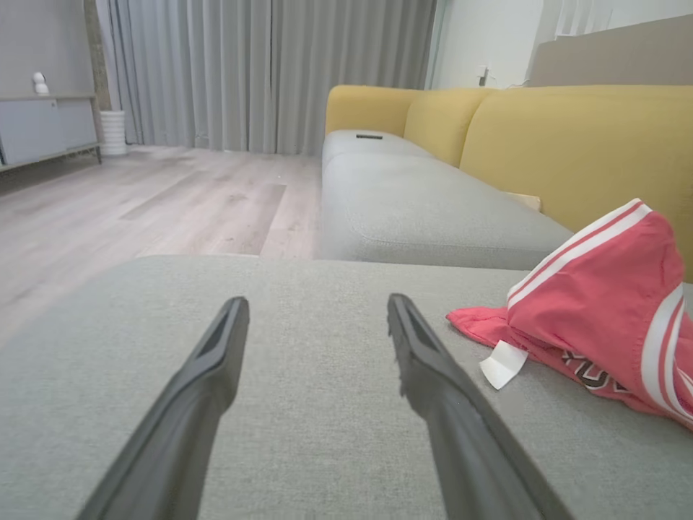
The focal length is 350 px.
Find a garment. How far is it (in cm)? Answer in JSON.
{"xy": [593, 315], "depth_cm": 25.5}
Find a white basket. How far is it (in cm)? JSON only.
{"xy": [112, 116], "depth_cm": 294.2}
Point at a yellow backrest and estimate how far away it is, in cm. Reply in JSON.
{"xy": [590, 146], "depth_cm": 85.7}
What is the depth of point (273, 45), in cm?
340.0
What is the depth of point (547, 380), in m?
0.29
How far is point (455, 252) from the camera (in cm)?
71.3
